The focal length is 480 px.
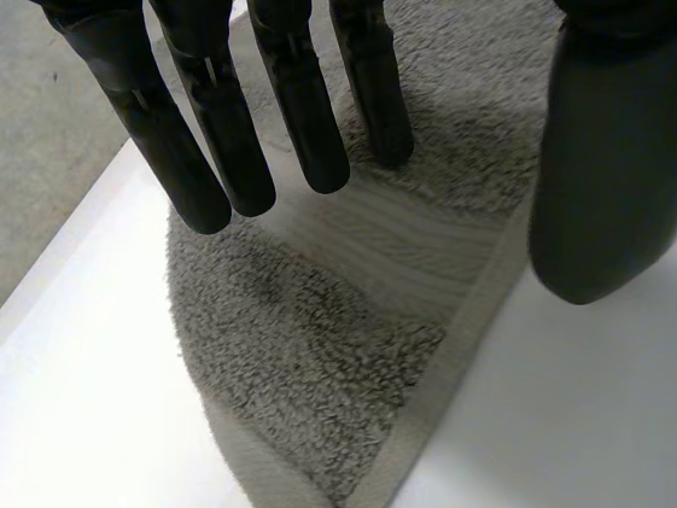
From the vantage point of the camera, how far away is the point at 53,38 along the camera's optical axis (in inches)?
21.07

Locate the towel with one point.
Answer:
(327, 365)

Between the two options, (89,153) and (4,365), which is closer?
(4,365)

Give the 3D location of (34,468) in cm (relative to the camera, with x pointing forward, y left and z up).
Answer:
(24.7, 15.6, -11.1)

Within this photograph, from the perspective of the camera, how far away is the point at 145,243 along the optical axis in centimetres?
31.1

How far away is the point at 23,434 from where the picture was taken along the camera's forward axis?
284mm

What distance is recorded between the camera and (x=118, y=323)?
0.873ft

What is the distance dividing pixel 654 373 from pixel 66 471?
0.782ft

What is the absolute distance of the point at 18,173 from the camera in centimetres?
54.9

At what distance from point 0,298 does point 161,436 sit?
0.51 m

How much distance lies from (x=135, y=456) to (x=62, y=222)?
48.8 cm

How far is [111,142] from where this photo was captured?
0.59 m

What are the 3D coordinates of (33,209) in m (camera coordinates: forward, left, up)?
(0.565, 0.361, 0.053)

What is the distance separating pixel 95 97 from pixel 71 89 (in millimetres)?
26

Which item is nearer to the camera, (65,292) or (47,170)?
(65,292)

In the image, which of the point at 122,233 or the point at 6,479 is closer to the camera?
the point at 6,479

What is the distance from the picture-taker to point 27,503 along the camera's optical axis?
0.23 metres

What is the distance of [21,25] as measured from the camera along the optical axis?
0.52 m
